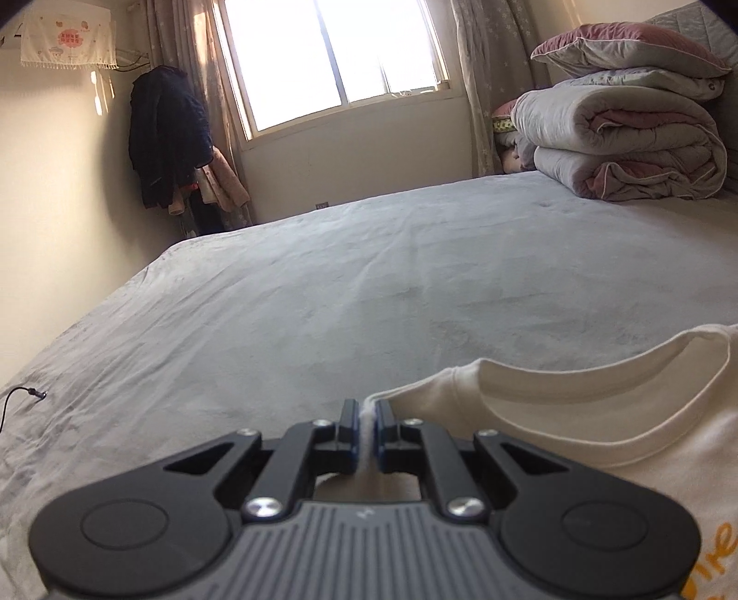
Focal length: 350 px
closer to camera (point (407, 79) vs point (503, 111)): point (503, 111)
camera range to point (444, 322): 0.33 metres
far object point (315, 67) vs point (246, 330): point (315, 67)
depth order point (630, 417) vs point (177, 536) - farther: point (630, 417)
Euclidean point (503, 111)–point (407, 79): 0.77 metres
